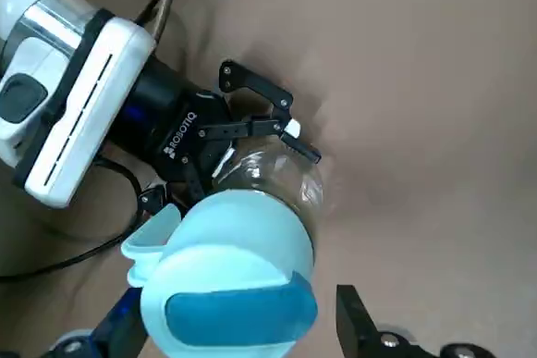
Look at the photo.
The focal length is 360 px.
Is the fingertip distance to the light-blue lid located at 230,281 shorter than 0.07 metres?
Yep.
